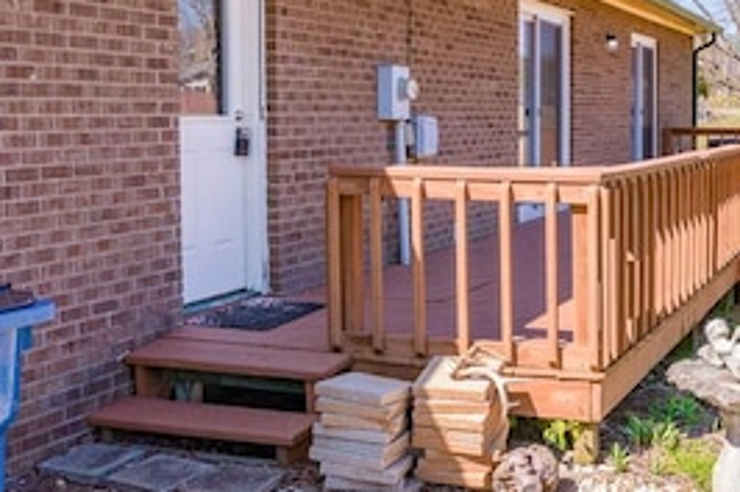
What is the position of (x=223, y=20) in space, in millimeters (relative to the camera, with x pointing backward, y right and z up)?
(-5801, -786, 1256)

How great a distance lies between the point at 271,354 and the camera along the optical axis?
191 inches

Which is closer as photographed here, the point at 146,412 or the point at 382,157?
the point at 146,412

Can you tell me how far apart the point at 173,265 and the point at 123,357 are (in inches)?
21.2

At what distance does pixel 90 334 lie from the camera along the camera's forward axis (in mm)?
4910

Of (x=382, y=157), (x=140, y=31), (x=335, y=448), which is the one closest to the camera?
(x=335, y=448)

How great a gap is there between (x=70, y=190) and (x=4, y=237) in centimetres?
39

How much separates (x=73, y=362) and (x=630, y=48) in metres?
10.4

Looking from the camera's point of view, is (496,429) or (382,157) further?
(382,157)

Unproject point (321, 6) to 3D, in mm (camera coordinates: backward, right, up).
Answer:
(-6342, -286, 1479)

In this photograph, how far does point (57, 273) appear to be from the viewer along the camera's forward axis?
15.6 feet

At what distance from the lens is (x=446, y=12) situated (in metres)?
8.05

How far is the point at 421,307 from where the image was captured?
4614 millimetres

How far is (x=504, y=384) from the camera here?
4448 millimetres

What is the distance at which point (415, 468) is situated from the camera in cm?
439

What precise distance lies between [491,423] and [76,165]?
85.0 inches

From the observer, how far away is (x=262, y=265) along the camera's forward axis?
6.17 metres

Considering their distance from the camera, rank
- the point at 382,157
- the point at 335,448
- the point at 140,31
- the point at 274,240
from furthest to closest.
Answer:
the point at 382,157 → the point at 274,240 → the point at 140,31 → the point at 335,448

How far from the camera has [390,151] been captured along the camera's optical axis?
24.2ft

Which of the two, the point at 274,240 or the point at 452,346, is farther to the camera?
the point at 274,240

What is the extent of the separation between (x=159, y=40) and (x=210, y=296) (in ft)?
4.76

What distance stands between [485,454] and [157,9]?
2.66 m

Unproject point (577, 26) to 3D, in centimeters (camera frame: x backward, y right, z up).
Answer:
(-1127, 235, 251)
